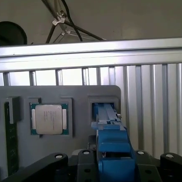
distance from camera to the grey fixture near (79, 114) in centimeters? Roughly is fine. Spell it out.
Twenty-four centimetres

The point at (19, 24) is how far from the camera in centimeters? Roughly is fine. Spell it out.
One hundred five centimetres

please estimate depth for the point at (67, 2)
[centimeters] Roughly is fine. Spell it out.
One hundred seven centimetres

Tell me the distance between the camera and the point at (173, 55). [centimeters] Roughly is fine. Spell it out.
Twenty-five centimetres

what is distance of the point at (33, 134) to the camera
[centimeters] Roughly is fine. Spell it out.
Twenty-four centimetres

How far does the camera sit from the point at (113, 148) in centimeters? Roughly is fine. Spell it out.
Ten centimetres

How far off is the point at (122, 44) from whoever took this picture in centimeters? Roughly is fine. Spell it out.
Twenty-four centimetres

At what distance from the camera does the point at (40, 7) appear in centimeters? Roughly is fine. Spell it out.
One hundred six centimetres

